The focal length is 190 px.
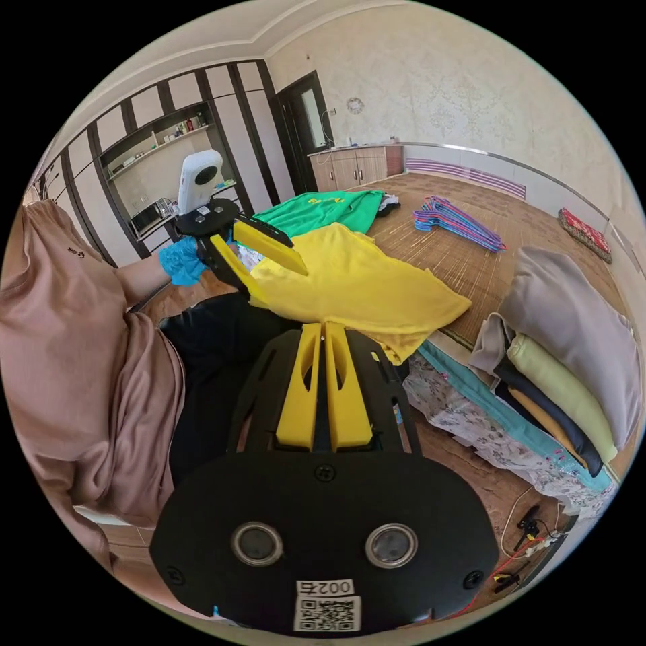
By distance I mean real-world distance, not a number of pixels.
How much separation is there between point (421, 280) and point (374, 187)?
1.183 meters

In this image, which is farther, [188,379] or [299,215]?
[299,215]

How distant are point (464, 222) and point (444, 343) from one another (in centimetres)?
57.4

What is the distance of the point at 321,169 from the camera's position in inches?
71.96

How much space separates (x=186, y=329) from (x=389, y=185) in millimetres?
1522

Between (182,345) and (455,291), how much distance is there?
0.589m

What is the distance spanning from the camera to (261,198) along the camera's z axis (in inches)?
97.16

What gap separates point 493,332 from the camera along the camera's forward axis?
24.6 cm

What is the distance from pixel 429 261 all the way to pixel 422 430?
61.8 centimetres

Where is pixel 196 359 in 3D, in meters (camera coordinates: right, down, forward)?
(-0.244, 0.062, 0.312)

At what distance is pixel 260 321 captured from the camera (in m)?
0.378

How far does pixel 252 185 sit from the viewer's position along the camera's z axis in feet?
7.426

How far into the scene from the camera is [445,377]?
0.294m

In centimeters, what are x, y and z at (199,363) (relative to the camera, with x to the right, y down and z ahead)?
(-23.5, 6.9, 30.8)

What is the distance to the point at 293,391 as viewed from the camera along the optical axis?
0.074m

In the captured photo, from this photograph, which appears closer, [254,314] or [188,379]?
[188,379]

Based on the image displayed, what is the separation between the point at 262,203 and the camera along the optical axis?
2521 millimetres

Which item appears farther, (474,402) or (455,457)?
(455,457)

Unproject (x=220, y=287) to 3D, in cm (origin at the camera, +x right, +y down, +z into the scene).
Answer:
(-100.7, -38.4, 165.9)

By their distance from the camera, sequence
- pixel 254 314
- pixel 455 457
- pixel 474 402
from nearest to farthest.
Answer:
pixel 474 402
pixel 254 314
pixel 455 457

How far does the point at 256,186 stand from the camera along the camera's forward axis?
230.4 cm

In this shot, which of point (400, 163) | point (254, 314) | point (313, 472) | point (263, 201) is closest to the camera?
point (313, 472)

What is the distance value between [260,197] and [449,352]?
321.8 centimetres
